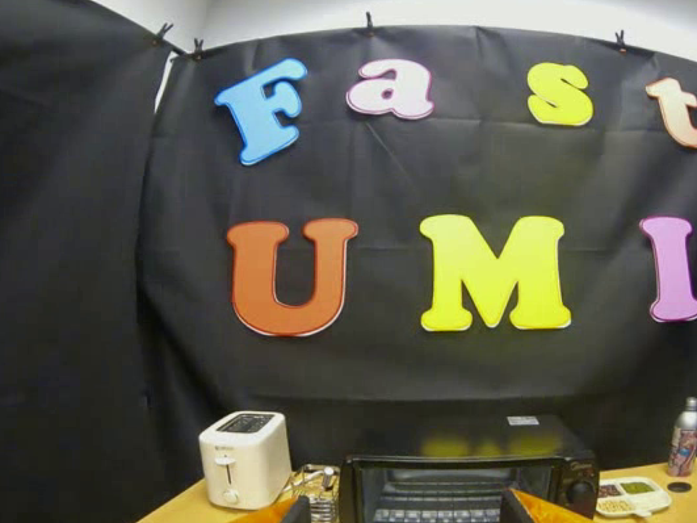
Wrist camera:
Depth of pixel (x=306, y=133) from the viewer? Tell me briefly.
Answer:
About 1027 millimetres.
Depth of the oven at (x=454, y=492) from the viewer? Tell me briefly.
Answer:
About 571 millimetres.
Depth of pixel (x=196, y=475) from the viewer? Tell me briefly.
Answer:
About 918 millimetres.
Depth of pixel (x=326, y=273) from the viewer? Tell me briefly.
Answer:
About 958 millimetres.
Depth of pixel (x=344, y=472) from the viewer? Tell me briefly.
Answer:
About 455 millimetres.
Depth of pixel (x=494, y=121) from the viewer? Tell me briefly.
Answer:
About 978 millimetres.
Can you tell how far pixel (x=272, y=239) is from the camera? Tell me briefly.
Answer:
About 986 millimetres from the camera.
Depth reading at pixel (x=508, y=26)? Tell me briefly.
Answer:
Estimated at 1032 millimetres.
